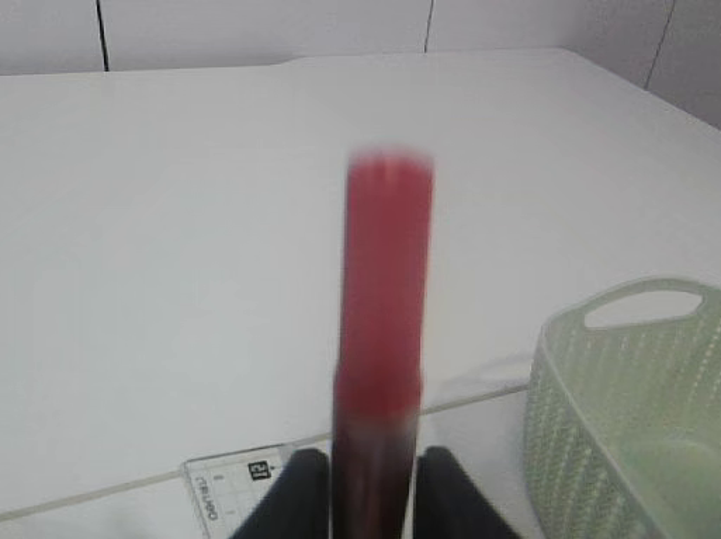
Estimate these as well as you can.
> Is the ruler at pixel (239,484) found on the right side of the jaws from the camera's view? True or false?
false
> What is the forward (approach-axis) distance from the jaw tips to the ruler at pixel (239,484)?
18.8 centimeters from the fingertips.
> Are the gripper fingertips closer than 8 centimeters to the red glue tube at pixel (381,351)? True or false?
true
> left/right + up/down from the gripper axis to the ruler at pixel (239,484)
The gripper should go 6.3 centimeters left and 13.0 centimeters down.
